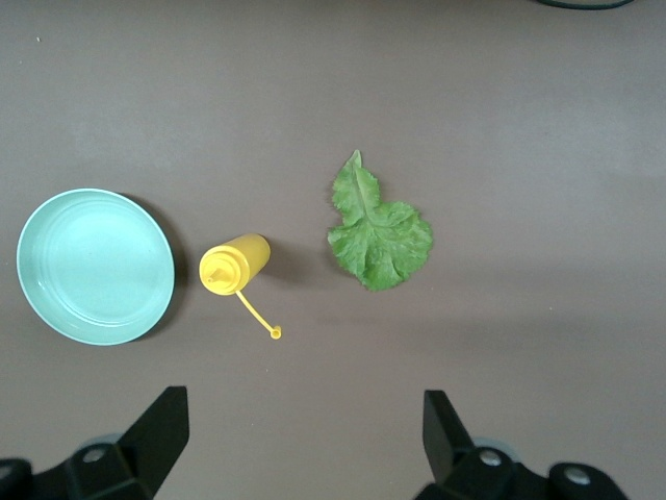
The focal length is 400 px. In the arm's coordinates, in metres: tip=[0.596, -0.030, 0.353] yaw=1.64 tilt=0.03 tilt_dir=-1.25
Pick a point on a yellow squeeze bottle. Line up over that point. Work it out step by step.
Yellow squeeze bottle: pixel (234, 265)
Spot straight below the gripper: (332, 264)
Gap right in the image ≈ -0.086 m
Gap up in the image ≈ 0.023 m
Image right, in the arm's axes = (cos(yaw), sin(yaw)) = (cos(1.64), sin(1.64)) = (-0.069, 0.998)
Image up, in the arm's axes = (-sin(yaw), cos(yaw)) = (-0.998, -0.069)
Move = gap right * image right + gap up * image up = -0.086 * (-0.069, 0.998) + 0.023 * (-0.998, -0.069) = (-0.017, -0.087) m
Goal = tip + move = (0.596, -0.030) + (-0.017, -0.087) = (0.579, -0.117) m
Distance to move = sqrt((-0.017)^2 + (-0.087)^2) = 0.089 m
Lined up already (within 0.02 m)? 0.089 >= 0.02, so no
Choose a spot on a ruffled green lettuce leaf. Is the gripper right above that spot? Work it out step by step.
Ruffled green lettuce leaf: pixel (377, 232)
Spot straight below the gripper: (332, 264)
Gap right in the image ≈ 0.056 m
Gap up in the image ≈ 0.040 m
Image right, in the arm's axes = (cos(yaw), sin(yaw)) = (cos(1.64), sin(1.64)) = (-0.069, 0.998)
Image up, in the arm's axes = (-sin(yaw), cos(yaw)) = (-0.998, -0.069)
Move = gap right * image right + gap up * image up = 0.056 * (-0.069, 0.998) + 0.040 * (-0.998, -0.069) = (-0.044, 0.053) m
Goal = tip + move = (0.596, -0.030) + (-0.044, 0.053) = (0.552, 0.023) m
Distance to move = sqrt((-0.044)^2 + 0.053^2) = 0.069 m
Lined up (within 0.02 m)? 0.069 >= 0.02, so no
